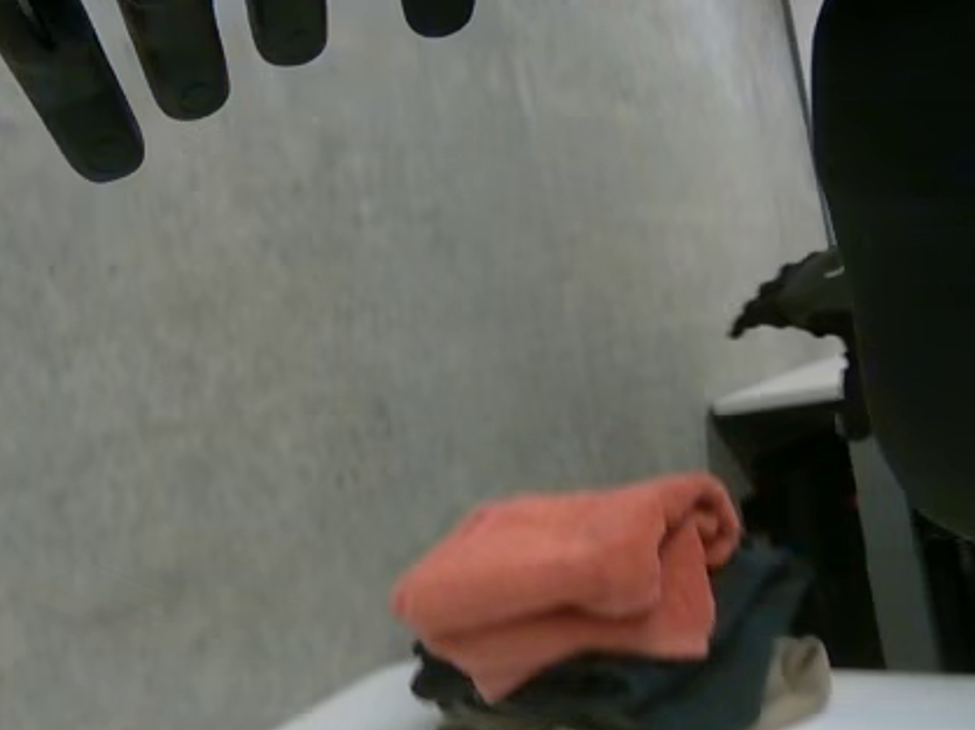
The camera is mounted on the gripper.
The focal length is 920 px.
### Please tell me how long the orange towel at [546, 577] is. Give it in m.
I'd say 0.233 m.

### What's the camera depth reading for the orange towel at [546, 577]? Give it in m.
0.579 m.

